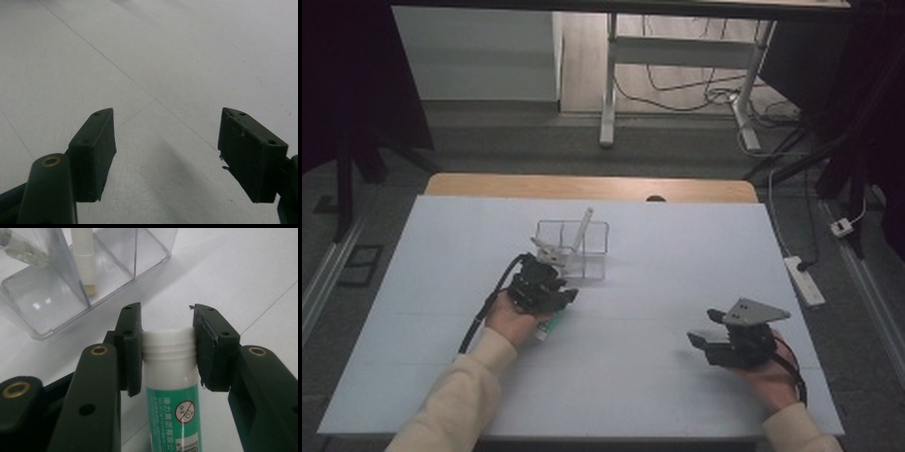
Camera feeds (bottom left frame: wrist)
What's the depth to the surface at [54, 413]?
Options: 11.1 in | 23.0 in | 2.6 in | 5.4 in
2.6 in

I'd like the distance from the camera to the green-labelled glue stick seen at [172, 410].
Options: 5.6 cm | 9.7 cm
9.7 cm

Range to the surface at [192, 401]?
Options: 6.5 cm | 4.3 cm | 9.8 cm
9.8 cm

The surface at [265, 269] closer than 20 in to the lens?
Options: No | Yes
Yes

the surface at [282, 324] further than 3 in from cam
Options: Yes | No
Yes

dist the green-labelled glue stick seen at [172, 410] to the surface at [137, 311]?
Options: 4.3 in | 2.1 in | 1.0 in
2.1 in

